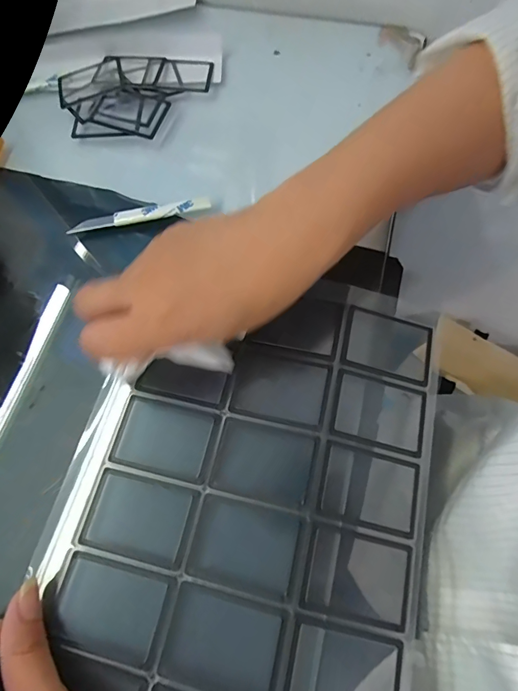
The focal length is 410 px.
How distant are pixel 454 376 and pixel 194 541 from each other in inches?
34.91

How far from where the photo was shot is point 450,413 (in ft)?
1.479

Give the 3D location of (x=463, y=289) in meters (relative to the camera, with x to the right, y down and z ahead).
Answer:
(0.370, -0.102, 0.735)

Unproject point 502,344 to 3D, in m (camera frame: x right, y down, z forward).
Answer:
(0.490, -0.003, 0.817)

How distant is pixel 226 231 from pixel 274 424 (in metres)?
0.119

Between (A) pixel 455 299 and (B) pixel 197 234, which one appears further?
(A) pixel 455 299

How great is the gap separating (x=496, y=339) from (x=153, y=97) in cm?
75.8

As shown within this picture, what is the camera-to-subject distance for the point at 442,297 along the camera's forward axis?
0.780 m

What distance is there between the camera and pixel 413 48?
15.14 inches

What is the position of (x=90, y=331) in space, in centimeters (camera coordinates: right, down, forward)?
(-9.0, -0.7, 21.7)

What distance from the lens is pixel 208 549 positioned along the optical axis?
24.0 centimetres

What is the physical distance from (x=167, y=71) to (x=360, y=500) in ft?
1.303

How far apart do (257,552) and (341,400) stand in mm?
107

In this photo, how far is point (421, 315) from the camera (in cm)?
88.4

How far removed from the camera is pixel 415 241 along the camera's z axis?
2.248 ft

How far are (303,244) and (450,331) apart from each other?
734 mm

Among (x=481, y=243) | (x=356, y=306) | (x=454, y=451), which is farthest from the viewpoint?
(x=481, y=243)

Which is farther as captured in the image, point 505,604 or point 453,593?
point 453,593

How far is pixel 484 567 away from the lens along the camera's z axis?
23.9 centimetres

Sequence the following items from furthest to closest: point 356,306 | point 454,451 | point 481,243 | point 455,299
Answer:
point 455,299 → point 481,243 → point 454,451 → point 356,306

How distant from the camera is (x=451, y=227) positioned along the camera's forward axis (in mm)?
631

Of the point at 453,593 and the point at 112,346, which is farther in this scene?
the point at 453,593

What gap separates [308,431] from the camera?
250 millimetres
